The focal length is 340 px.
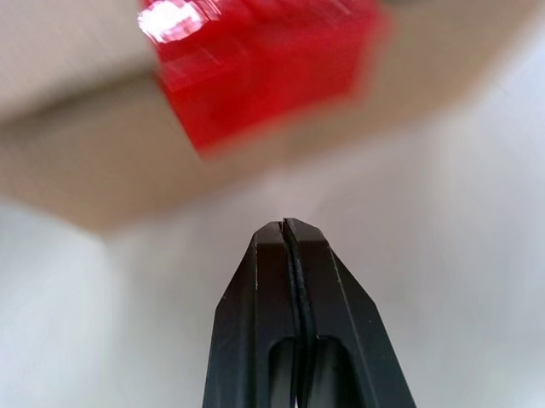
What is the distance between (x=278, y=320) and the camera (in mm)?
58

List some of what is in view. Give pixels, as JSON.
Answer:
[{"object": "red tape", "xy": [265, 59]}]

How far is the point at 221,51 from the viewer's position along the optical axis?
0.061 metres

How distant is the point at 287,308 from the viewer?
0.061m

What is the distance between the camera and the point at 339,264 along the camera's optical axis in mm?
70

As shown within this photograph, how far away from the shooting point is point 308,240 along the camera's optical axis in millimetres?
75

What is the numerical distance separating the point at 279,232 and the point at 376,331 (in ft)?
0.104

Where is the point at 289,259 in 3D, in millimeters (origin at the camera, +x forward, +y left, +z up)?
(72, -5, -12)

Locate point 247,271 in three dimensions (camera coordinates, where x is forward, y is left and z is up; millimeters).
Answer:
(70, 4, -14)

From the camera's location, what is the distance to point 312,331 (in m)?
0.058

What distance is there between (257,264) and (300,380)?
0.075 feet

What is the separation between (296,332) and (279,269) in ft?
0.046

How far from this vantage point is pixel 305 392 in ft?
0.201

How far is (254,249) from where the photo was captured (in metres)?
0.074
